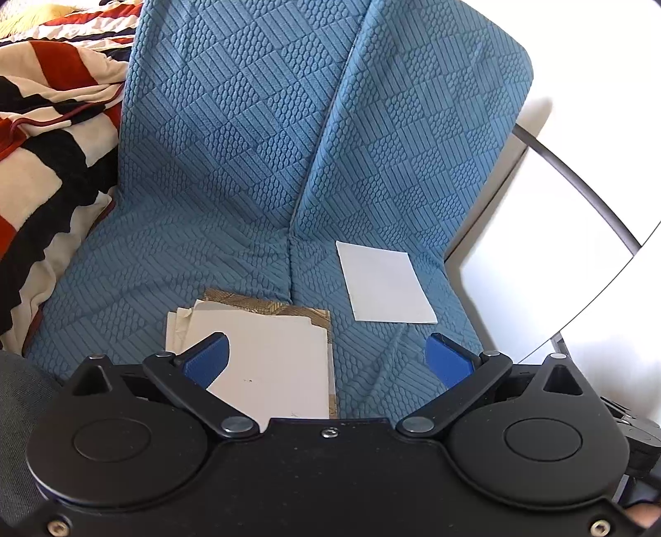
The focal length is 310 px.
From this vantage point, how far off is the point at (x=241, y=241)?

52.1 cm.

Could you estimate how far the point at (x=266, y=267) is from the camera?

50.2 cm.

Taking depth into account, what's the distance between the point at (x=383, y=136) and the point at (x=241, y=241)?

30.9 cm.

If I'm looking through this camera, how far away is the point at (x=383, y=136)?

49.6 cm.

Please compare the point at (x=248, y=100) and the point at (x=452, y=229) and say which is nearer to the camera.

The point at (x=248, y=100).

